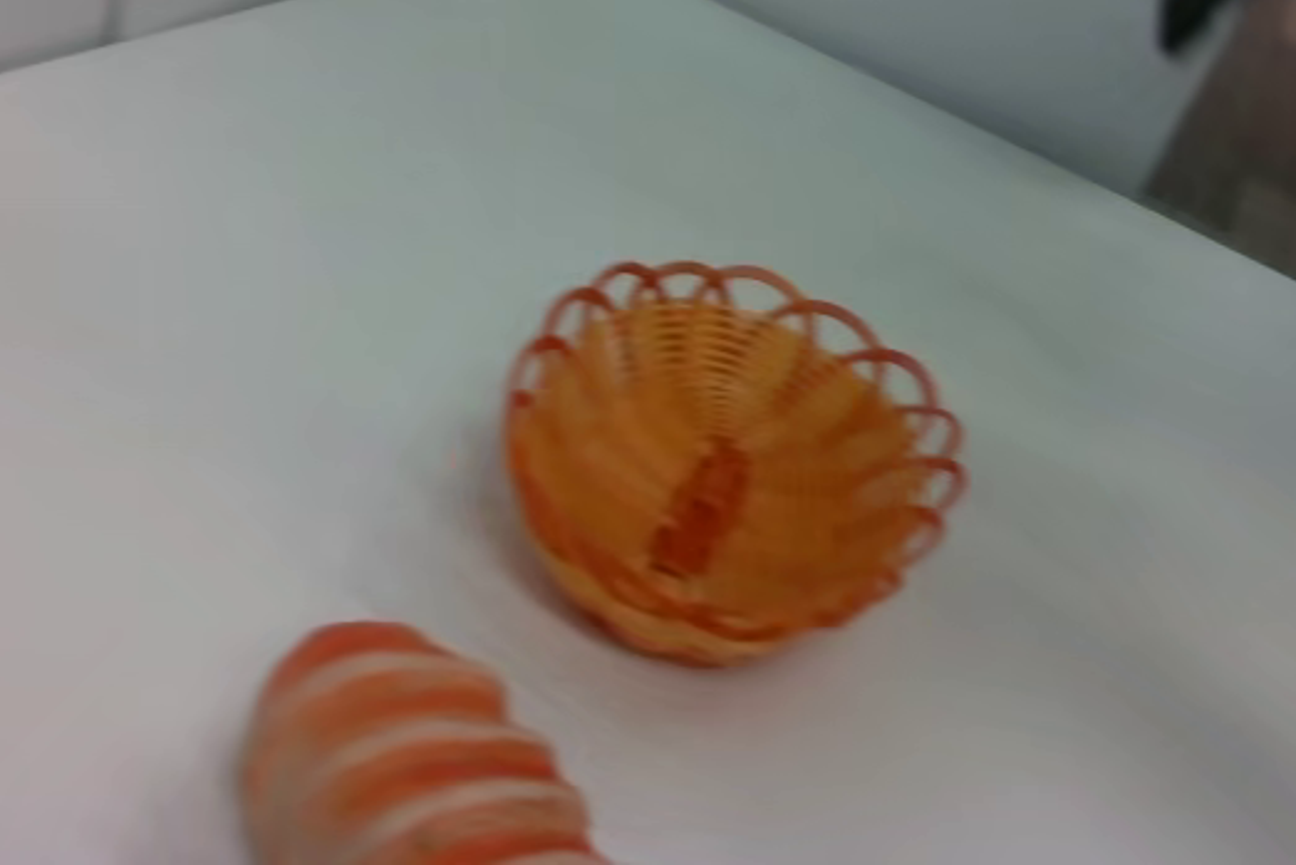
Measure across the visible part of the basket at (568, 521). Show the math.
Physical size: about 12.7 cm
Opposite edges: (539, 332), (891, 593)
Size in pixels = sqrt((891 - 539)^2 + (593 - 332)^2) = 438 px
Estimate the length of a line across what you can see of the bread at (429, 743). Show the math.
Physical size: about 6.0 cm
Opposite edges: (244, 743), (543, 743)
Size in pixels = 543 - 244 = 299 px
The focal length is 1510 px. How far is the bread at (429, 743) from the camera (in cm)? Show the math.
Distance from the camera = focal length * physical size / size in pixels = 1510 * 6.0 / 299 = 30.3 cm
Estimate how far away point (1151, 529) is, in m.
0.542
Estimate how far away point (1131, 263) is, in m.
0.753
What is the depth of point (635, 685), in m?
0.391
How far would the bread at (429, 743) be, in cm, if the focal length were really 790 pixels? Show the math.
Distance from the camera = focal length * physical size / size in pixels = 790 * 6.0 / 299 = 15.9 cm
